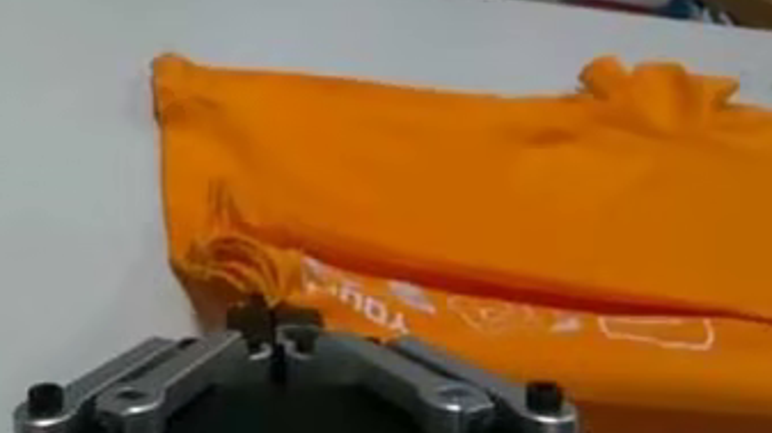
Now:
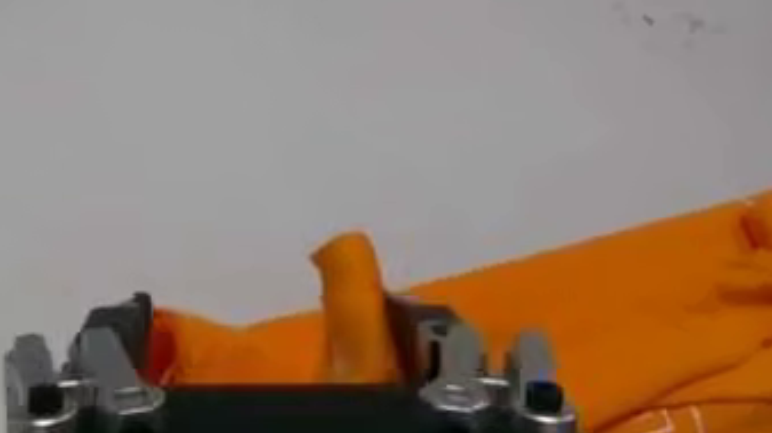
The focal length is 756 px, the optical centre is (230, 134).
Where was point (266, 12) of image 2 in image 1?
[373, 49]
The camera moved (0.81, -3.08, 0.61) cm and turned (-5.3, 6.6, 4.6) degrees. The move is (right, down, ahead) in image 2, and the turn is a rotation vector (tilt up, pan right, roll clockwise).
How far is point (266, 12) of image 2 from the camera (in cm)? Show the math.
Match in image 1: (373, 49)
Lens distortion: small
Corrected for the turn = (373, 49) rotated by (5.3, -6.6, -4.6) degrees = (276, -29)
Disparity in y = -29 − 12 = -41 px
Pixels from centre = -29 − 134 = -163 px
Depth = (focal length × move down − pixels from centre × move ahead) ÷ disparity = (756 × (-3.08) − (-163) × 0.61) ÷ (-41) = (-2328.48 − (-99.43)) ÷ (-41) = -2229.05 ÷ (-41) = 54.4 cm
